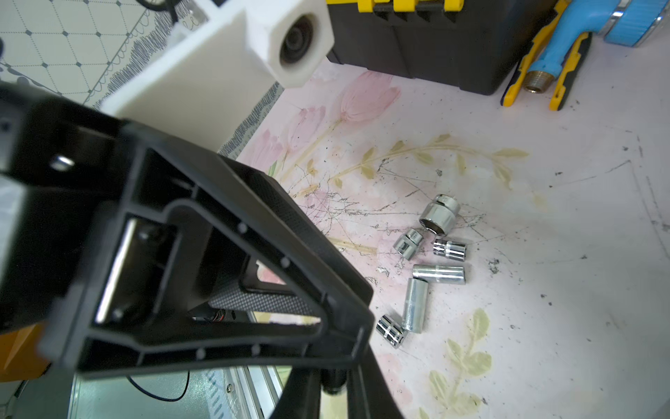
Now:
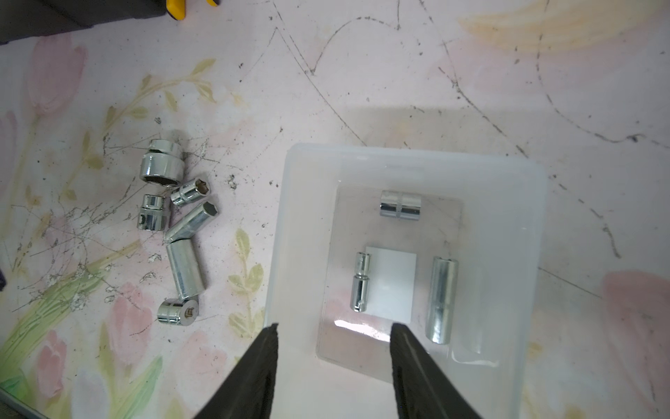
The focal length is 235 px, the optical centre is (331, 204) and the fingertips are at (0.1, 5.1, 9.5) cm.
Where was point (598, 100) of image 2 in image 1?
out of view
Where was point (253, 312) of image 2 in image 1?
[460, 390]
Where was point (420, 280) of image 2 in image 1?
out of view
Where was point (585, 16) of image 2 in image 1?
out of view
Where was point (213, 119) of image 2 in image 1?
[500, 202]
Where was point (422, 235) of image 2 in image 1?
out of view
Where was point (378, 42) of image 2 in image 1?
out of view
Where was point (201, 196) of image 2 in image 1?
[461, 259]
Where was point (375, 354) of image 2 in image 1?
out of view
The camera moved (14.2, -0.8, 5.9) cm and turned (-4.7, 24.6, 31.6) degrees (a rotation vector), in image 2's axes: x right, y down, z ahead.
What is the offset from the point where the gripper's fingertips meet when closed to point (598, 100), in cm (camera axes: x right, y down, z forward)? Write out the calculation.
Same point in image 1: out of view, so can't triangulate
Depth by eye ≈ 14.3 cm
Right of the camera ≈ 16.4 cm
Down from the camera ≈ -5.9 cm
From the fingertips = (right, down, depth) - fingertips = (16.4, -5.9, 14.3) - (0.1, 5.1, 9.5) = (16.3, -11.0, 4.8) cm
Would the fingertips close on that exact spot? no
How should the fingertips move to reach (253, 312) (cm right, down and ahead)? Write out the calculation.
Same point in image 1: (460, 390)
Lens distortion: small
With the camera's turn undone = (460, 390) rotated by (4.7, -24.6, -31.6) degrees = (404, 283)
Disparity in x = 404 - 253 = 151 px
Pixels from centre = 404 - 331 = 73 px
Depth = (focal length · move right - pixels from centre · move ahead) / disparity = (235 · 14.2 - 73 · 5.9) / 151 = (3337 - 430.7) / 151 = 2906.3 / 151 = 19.2 cm
Right of the camera ≈ -6.4 cm
Down from the camera ≈ 8.3 cm
From the fingertips = (right, down, depth) - fingertips = (-6.4, 8.3, 19.2) - (0.1, 5.1, 9.5) = (-6.5, 3.2, 9.7) cm
Would the fingertips close on that exact spot? no
